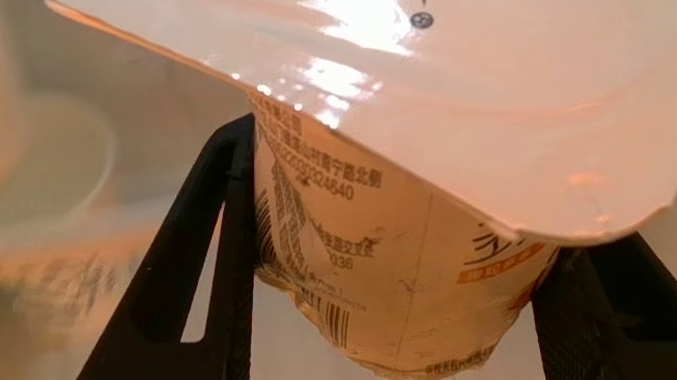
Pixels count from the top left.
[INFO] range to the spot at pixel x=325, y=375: 299 millimetres
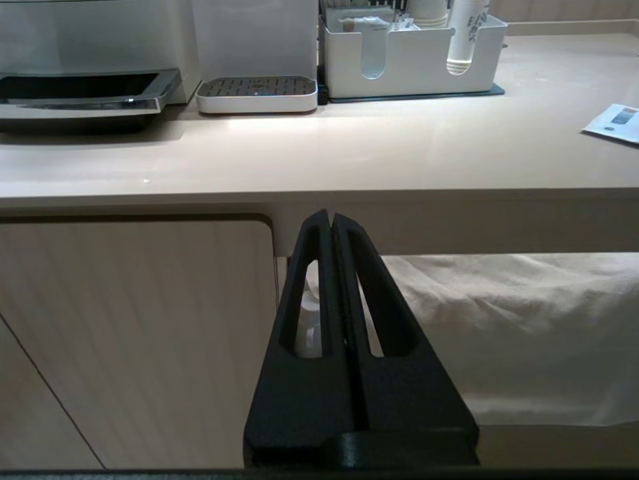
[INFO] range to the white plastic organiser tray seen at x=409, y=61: 691 millimetres
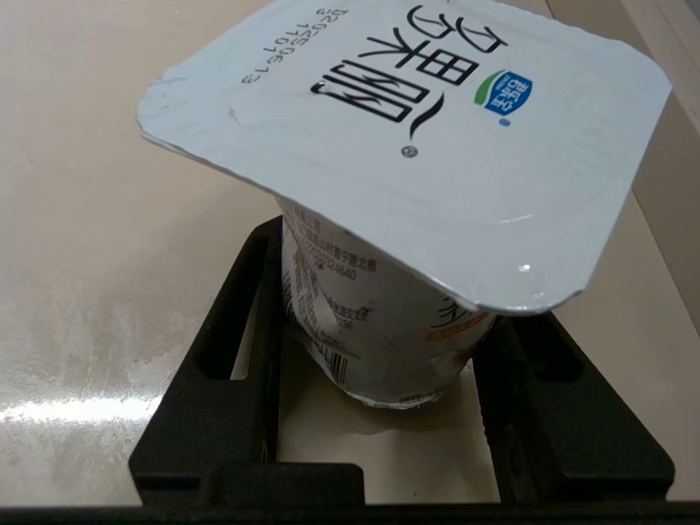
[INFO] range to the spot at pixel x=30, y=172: 114 millimetres
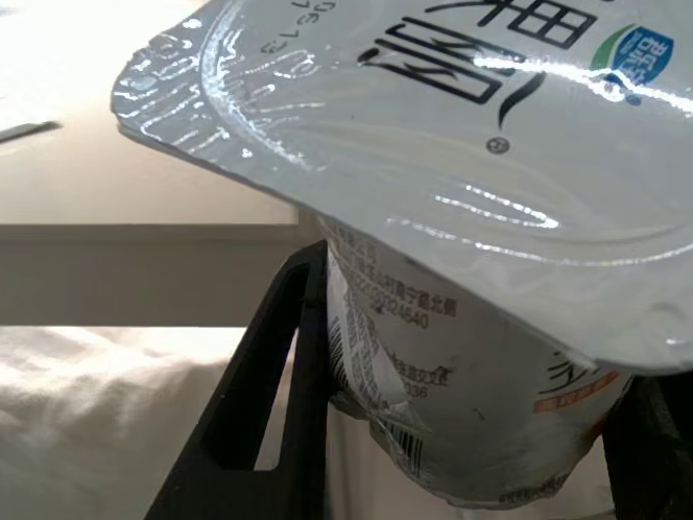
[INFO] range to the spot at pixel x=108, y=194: 518 millimetres
